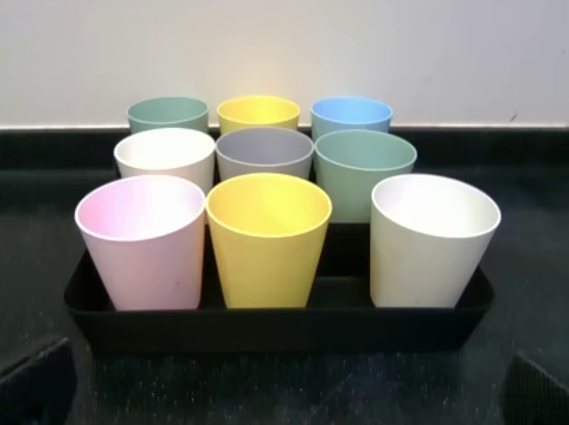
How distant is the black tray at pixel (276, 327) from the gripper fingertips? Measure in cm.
17.4 cm.

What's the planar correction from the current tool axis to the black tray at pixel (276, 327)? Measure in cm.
Left by 0.3 cm; down by 9.6 cm.

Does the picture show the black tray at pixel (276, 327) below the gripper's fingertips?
No.

